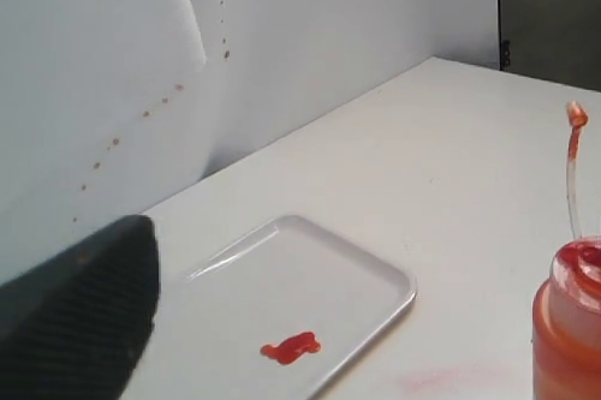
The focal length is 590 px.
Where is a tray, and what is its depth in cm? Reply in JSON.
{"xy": [361, 274], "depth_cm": 52.5}
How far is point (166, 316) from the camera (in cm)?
51.1
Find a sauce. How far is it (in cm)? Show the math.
Position in the image: (290, 347)
Edges: (267, 357), (319, 340)
Size in pixels = √((319 − 267)² + (357 − 340)²) = 55 px
Actual size ≈ 4.1 cm
Depth = focal length × actual size ÷ size in pixels = 590 × 4.1 ÷ 55 = 44.0 cm
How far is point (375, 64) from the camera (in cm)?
87.0
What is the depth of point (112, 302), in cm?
8.8
